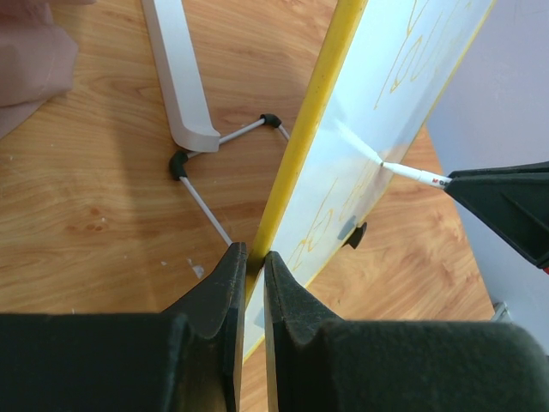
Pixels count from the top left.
Operator: What depth would a depth sensor at the camera report for the surface at column 240, row 239 (centimetres)?
Robot: 31.7 centimeters.
Operator: How far are the surface at column 62, row 177 and the surface at column 240, row 239 from each other (centimetres)?
Robot: 14.6 centimeters.
Operator: how far behind the surface at column 400, row 45, depth-wise, is the surface at column 62, row 177 (centimetres)?
Robot: 8.5 centimeters.
Operator: How far do you reckon the surface at column 196, row 107 is from the surface at column 119, row 178 (centimetres)?
Robot: 9.0 centimeters.
Operator: For the log: distance between the surface at column 378, row 97 and the surface at column 400, row 45 (centimetres)?
Robot: 2.3 centimeters.
Operator: Quick one: depth of the surface at column 119, row 178 (centimetres)?
Robot: 25.4 centimeters.
